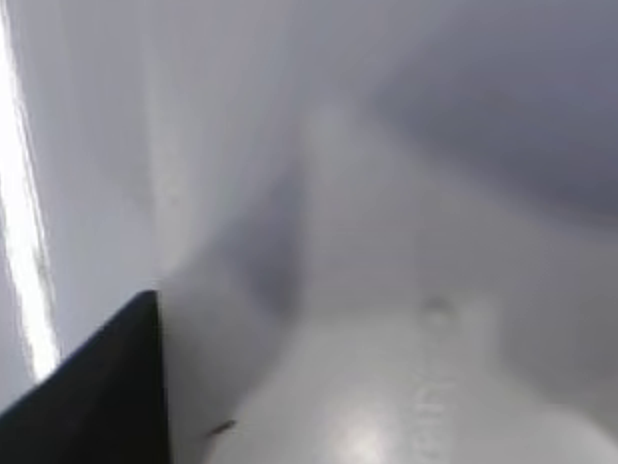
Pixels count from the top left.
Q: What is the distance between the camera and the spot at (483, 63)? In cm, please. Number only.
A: 9.4
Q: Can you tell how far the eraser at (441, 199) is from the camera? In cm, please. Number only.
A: 9.9
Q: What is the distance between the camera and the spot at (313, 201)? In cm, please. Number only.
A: 10.1
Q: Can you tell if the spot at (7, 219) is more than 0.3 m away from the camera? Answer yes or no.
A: no
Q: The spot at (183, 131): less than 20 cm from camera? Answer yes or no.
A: yes
